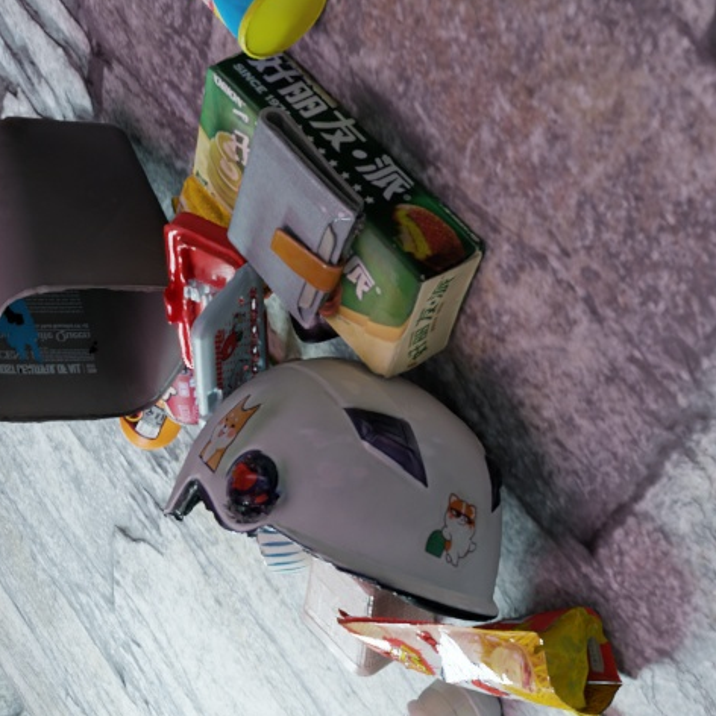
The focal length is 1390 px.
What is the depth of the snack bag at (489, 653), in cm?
105.7
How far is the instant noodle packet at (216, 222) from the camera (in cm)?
116.8
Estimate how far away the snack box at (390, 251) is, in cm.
99.5
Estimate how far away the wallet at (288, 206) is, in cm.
94.9
